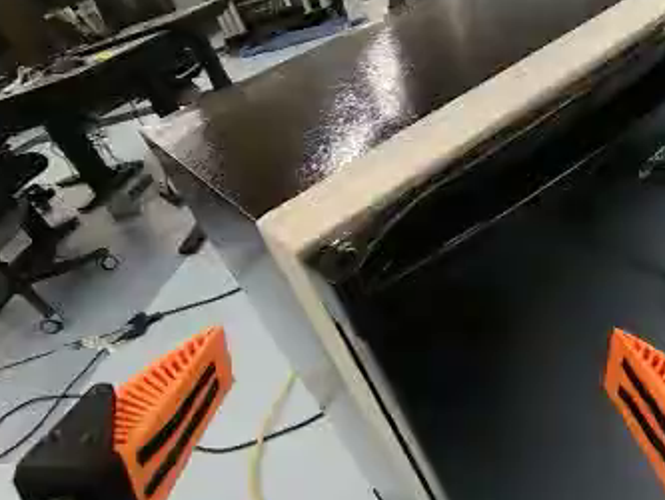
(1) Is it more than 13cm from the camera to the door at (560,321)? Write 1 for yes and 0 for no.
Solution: 1
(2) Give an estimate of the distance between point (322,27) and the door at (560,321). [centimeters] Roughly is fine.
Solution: About 537cm
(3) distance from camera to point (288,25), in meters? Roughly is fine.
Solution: About 5.37m
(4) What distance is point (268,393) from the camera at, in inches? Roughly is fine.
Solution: About 51in
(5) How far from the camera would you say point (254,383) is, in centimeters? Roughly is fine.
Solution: About 135cm
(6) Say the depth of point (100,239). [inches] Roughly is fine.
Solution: About 104in
